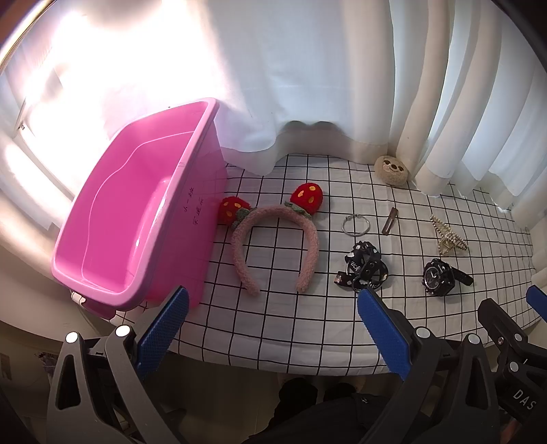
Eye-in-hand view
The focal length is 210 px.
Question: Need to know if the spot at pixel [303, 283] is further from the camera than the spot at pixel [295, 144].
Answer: no

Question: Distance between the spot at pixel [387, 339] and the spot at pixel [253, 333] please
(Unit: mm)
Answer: 272 mm

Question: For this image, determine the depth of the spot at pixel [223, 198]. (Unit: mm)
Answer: 416 mm

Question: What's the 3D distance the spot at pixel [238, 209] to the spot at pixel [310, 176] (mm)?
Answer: 172 mm

